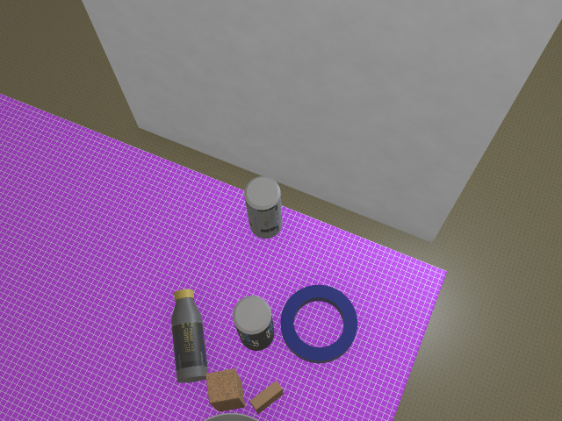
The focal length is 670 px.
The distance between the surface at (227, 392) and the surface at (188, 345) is 0.13 m.
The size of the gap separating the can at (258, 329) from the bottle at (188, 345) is 0.05 m.
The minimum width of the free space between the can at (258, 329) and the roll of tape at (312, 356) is 0.01 m.
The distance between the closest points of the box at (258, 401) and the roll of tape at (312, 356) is 0.05 m.
